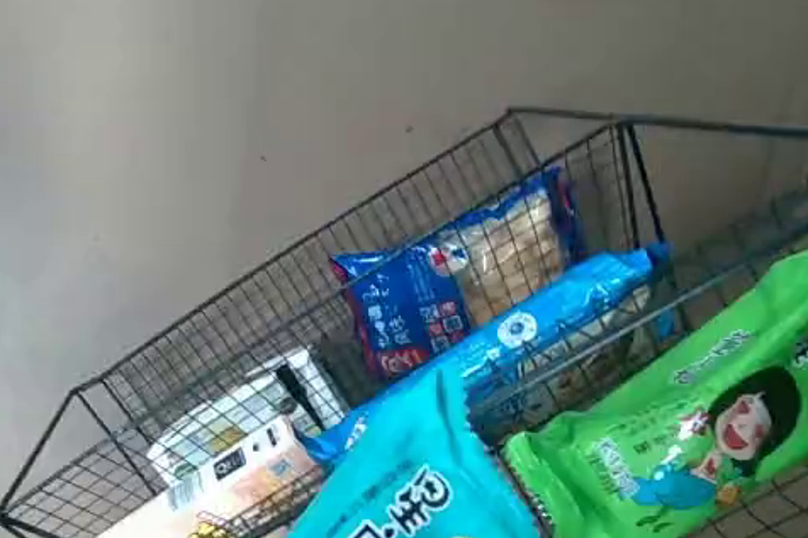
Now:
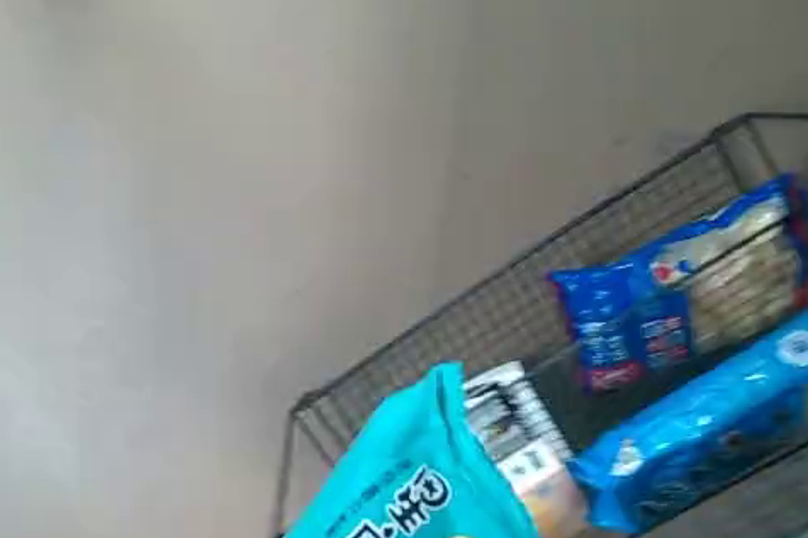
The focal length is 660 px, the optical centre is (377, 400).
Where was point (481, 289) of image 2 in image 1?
[269, 267]
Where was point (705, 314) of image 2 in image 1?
[478, 300]
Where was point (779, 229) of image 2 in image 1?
[546, 220]
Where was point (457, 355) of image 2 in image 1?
[254, 335]
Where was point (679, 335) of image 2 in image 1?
[457, 320]
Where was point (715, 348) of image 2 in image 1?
hidden
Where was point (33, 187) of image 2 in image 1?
out of view
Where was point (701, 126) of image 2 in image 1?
[484, 117]
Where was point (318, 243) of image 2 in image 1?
[105, 215]
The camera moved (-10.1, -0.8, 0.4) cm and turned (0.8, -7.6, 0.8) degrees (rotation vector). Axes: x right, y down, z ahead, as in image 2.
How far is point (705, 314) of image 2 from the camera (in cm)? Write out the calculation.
Same point in image 1: (478, 300)
Lens distortion: small
Without the rotation = (478, 300) rotated by (-0.8, 7.6, -0.8) degrees = (568, 305)
Disparity in x = 568 - 705 = -137 px
Pixels from centre = 568 - 377 = 191 px
Depth = (focal length * move right - pixels from centre * move ahead) / disparity = (660 * (-10.1) - 191 * 0.4) / (-137) = (-6666 - 76.4) / (-137) = -6742.4 / (-137) = 49.2 cm
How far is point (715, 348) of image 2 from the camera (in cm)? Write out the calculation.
Same point in image 1: hidden, so can't triangulate
Depth: about 49.6 cm
